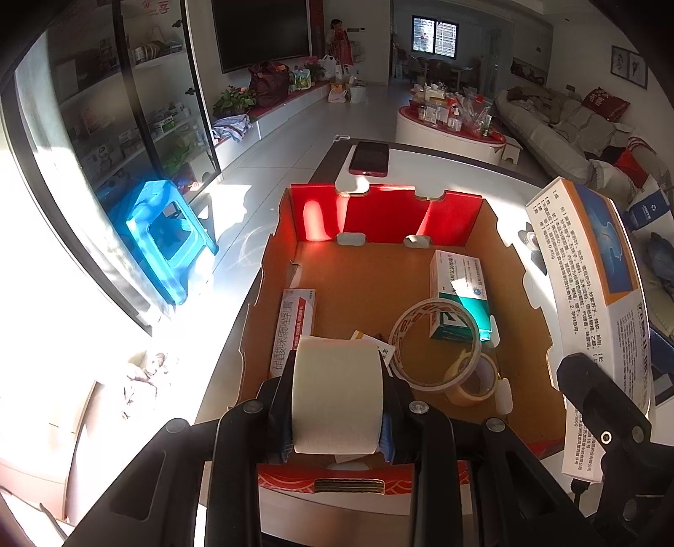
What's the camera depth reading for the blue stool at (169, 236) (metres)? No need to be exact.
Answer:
1.06 m.
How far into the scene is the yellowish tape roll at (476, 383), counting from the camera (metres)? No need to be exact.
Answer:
0.20 m.
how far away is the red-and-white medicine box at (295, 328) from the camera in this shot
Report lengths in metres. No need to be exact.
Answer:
0.23 m.
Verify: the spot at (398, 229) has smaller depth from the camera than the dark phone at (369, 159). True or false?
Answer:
True.
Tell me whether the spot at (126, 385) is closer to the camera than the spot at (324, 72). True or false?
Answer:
True.
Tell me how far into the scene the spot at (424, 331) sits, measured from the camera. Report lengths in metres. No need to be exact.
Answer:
0.25 m.
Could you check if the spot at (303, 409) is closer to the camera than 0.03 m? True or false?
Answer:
False.
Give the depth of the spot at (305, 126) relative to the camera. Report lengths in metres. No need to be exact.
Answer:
2.04 m.
